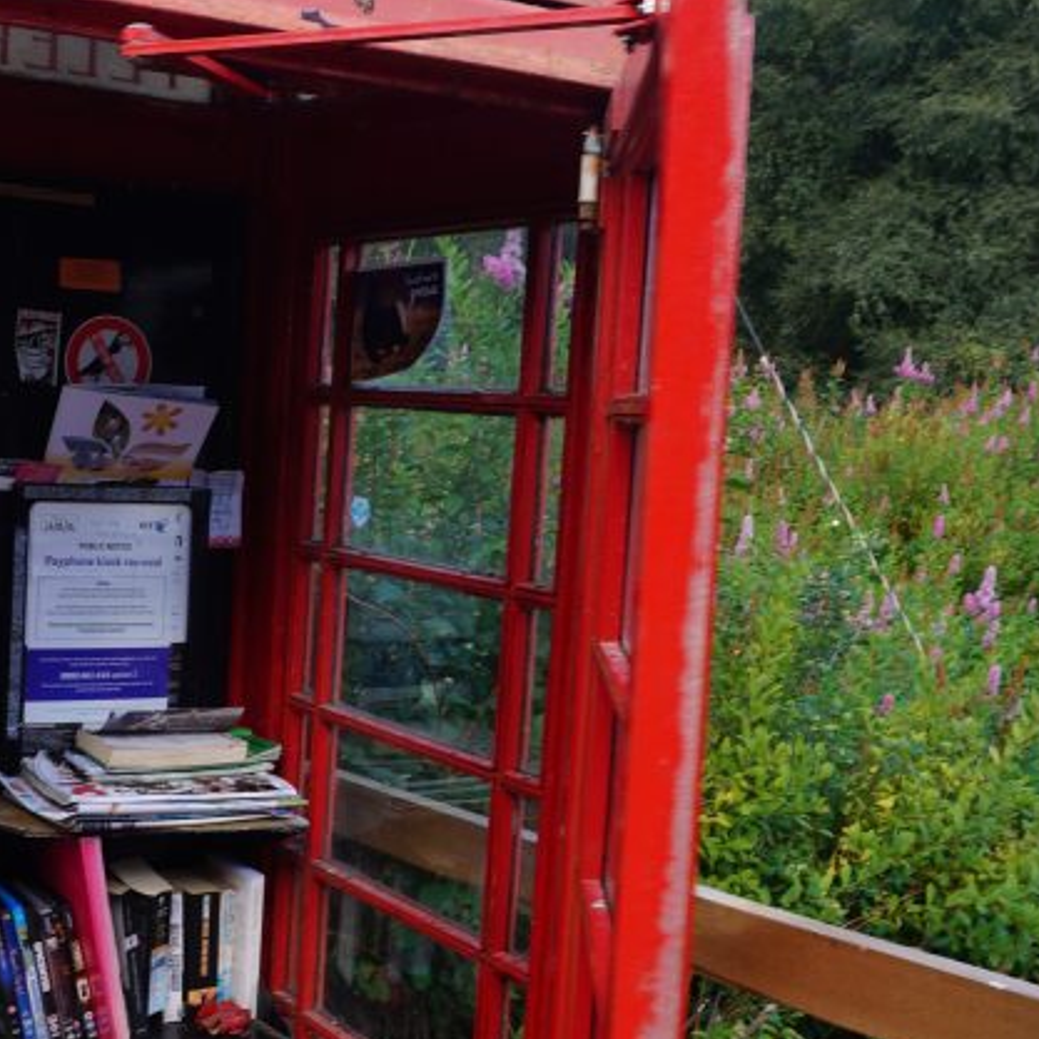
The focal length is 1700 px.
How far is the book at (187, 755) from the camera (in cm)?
265.2
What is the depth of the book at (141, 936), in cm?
275.8
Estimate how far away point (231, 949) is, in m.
2.79
